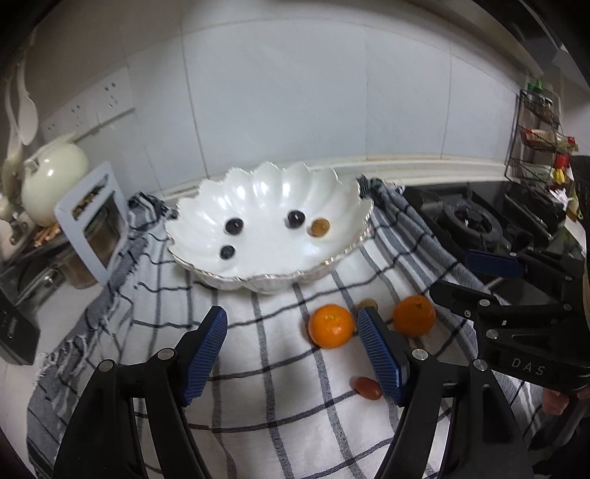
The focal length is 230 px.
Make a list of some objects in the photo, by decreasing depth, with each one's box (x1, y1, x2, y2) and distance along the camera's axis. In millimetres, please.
white scalloped bowl: [165, 162, 373, 293]; 356 mm
dark purple grape: [287, 210, 305, 229]; 341 mm
dark purple grape: [225, 217, 243, 235]; 335 mm
dark purple grape: [220, 245, 235, 260]; 306 mm
checkered cloth: [27, 179, 546, 479]; 173 mm

